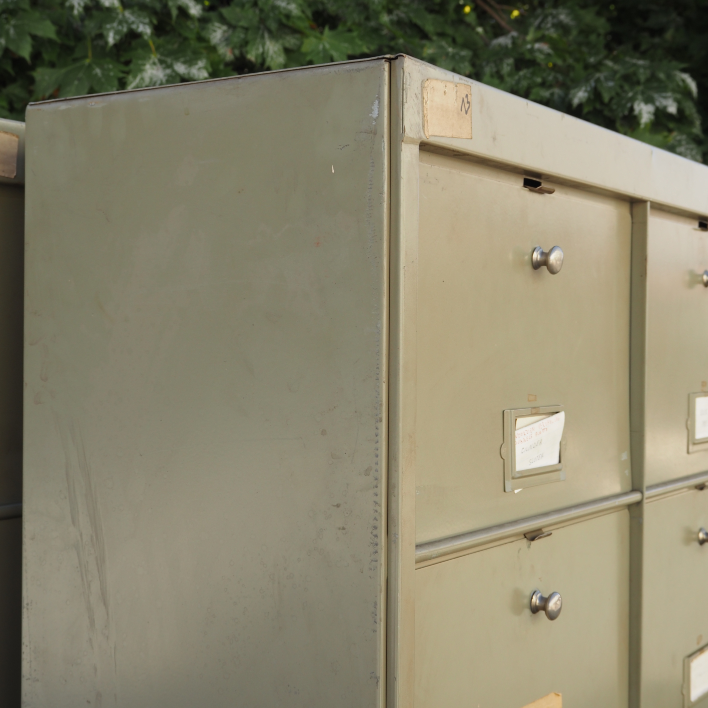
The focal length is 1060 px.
### What width must the gripper clear to close on the paper tag on drawer at (539, 442) in inches?
2.6

### Does a 1.8 in opening suffice to grasp the metal label holder at (509, 452) across its width? Answer yes or no.
No.

### Please tell me whether the green leaf at (332, 45) or the metal label holder at (509, 452) is farther from the camera.
green leaf

### The paper tag on drawer at (539, 442) is how far from the camera in inches?
36.0

